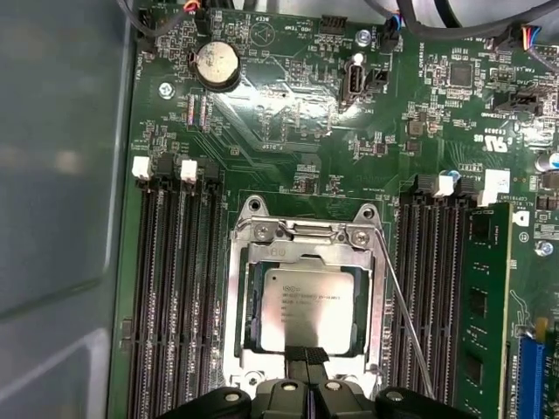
Measuring horizontal pixel position from the image's left edge, is the green memory card @ column 485, row 298 farther from that edge than the coin battery @ column 216, row 65?
yes

If you pan a magnifier upward starting at the photo's bottom edge, which of the coin battery @ column 216, row 65 or the green memory card @ column 485, row 298 does it pass over first?
the green memory card

